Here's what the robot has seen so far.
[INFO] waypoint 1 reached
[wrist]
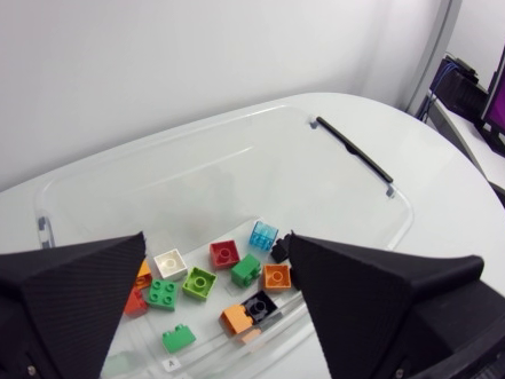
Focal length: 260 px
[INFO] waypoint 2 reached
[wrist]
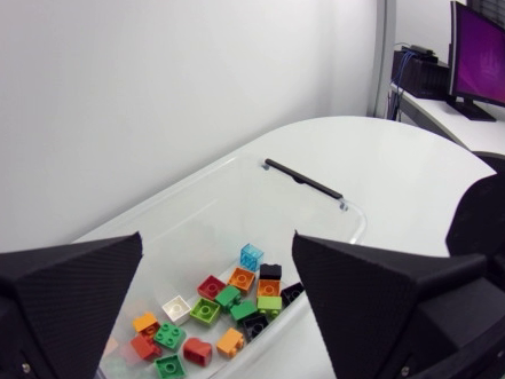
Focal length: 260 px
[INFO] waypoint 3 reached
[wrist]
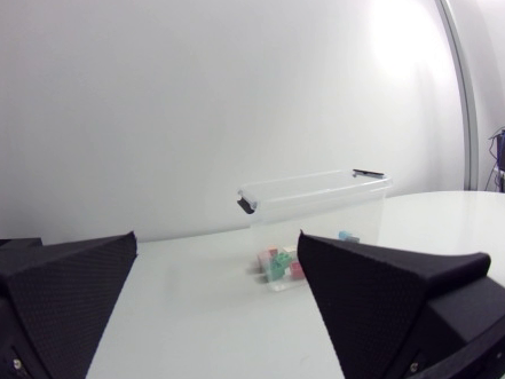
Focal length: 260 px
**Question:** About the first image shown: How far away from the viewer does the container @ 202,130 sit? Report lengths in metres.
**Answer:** 0.226

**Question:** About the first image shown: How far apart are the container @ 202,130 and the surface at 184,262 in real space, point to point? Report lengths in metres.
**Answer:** 0.183

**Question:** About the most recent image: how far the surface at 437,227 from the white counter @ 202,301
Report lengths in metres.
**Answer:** 0.630

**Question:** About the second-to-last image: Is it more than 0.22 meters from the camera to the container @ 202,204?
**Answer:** Yes

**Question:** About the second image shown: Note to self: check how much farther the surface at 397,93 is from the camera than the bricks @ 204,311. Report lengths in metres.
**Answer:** 0.821

